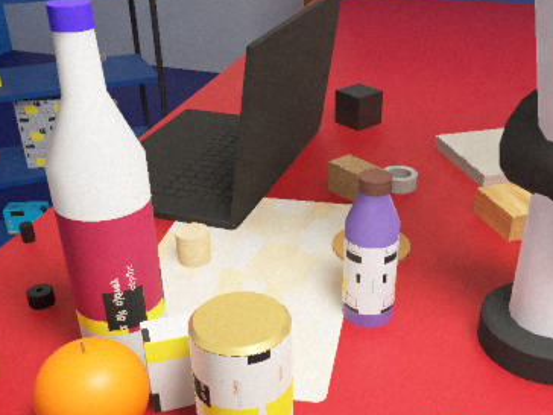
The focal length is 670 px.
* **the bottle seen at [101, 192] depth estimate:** 51cm
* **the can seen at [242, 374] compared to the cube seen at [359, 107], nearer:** the can
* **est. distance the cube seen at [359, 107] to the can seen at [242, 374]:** 70cm
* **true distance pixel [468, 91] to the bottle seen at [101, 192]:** 92cm
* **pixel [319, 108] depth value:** 105cm
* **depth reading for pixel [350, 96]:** 108cm
